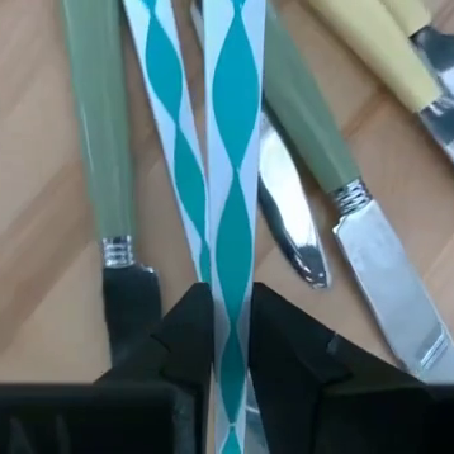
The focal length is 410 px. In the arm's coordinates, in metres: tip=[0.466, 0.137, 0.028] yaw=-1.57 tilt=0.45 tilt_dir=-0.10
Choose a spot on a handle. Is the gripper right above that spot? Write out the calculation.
Handle: pixel (228, 270)
Going straight down, the gripper lands at: (218, 291)
Gap right in the picture ≈ -0.003 m
Gap up in the picture ≈ 0.007 m
Picture right, in the arm's axes = (cos(yaw), sin(yaw)) = (cos(-1.57), sin(-1.57)) = (0.001, -1.000)
Picture up, in the arm's axes = (-sin(yaw), cos(yaw)) = (1.000, 0.001)
Move = gap right × picture right + gap up × picture up = -0.003 × (0.001, -1.000) + 0.007 × (1.000, 0.001) = (0.007, 0.003) m
Goal = tip + move = (0.466, 0.137) + (0.007, 0.003) = (0.473, 0.140) m
Distance to move = √(0.007² + 0.003²) = 0.008 m
Lined up (within 0.02 m)? 0.008 < 0.02, so yes
